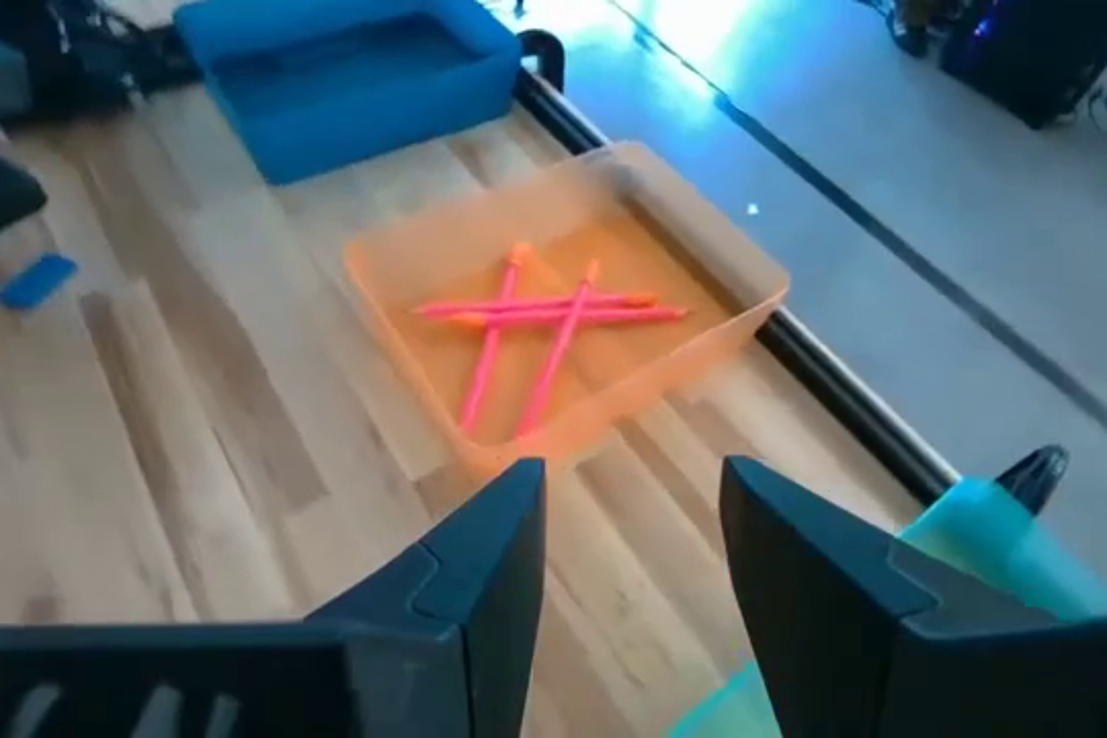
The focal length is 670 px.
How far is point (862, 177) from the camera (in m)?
2.113
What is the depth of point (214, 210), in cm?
53.2
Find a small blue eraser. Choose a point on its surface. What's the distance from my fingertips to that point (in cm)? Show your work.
Where the fingertips would meet: at (645, 484), depth ≈ 10.9 cm
Small blue eraser: at (39, 279), depth ≈ 46.8 cm
Forward = object depth - fingertip depth = 46.8 - 10.9 = 35.9 cm
Right of the fingertips ≈ -39.6 cm
Down from the fingertips ≈ -8.4 cm
Total distance = √(forward² + right² + down²) = √(35.9² + (-39.6)² + (-8.4)²) = 54.1 cm
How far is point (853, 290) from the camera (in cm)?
181.8
